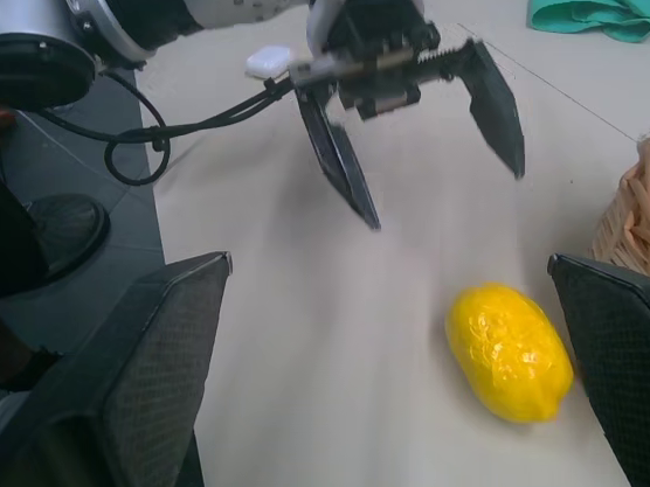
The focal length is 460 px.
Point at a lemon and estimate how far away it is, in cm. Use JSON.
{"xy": [506, 345], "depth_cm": 21.3}
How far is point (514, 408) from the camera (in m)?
0.208
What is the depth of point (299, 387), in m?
0.248
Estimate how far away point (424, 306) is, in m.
0.278
